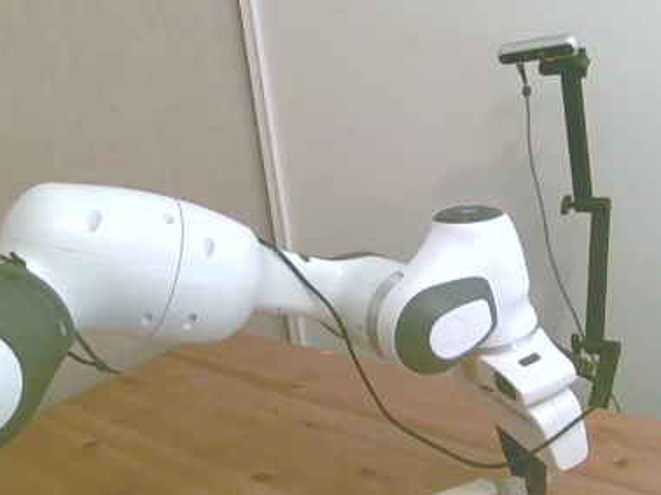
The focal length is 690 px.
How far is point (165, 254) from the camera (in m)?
0.469
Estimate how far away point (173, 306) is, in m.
0.474
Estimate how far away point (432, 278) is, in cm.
61.3
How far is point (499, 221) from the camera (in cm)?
63.8
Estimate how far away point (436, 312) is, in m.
0.594
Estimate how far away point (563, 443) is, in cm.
63.7
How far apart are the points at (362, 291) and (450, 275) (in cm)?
8.7
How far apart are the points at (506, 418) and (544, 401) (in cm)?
9.1
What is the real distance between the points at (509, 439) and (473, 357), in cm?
13.7
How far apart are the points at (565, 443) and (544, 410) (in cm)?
3.7
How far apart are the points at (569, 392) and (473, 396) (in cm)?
15.7
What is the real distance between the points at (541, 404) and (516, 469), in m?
0.162
